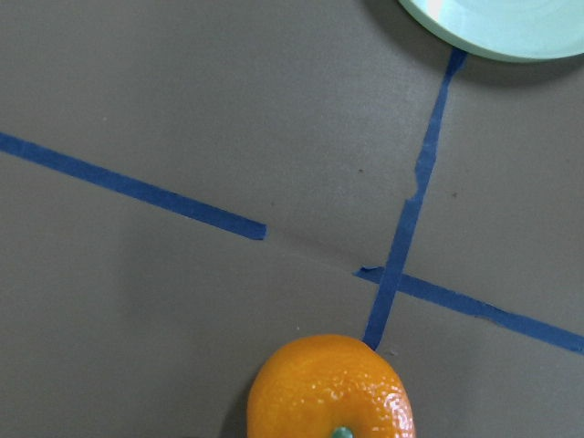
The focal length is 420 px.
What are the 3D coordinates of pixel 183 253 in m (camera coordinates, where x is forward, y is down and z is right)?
(0.206, 0.017, -0.053)

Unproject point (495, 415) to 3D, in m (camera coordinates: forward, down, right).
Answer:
(0.212, 0.100, 0.102)

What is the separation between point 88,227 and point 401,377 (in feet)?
0.556

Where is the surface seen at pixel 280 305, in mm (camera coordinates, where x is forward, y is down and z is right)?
(208, 43, -6)

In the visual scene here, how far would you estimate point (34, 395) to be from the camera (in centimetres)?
19.1

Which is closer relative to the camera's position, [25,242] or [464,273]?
[25,242]

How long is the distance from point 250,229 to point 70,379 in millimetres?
108

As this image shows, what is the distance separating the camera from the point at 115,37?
0.713ft

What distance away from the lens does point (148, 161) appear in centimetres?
21.1

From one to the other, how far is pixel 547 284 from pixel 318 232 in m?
0.127

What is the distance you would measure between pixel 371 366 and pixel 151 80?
173 mm

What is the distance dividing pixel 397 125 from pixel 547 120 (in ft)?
0.287

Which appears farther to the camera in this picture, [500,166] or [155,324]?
[500,166]

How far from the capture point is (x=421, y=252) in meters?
0.219

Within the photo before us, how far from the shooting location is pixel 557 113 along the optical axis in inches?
9.38

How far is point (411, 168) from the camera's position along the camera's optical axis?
22.5 centimetres

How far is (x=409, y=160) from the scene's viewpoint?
0.738 ft

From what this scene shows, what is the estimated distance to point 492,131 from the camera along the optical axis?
0.762ft

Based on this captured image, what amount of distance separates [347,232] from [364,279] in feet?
0.084

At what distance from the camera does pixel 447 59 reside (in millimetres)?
235
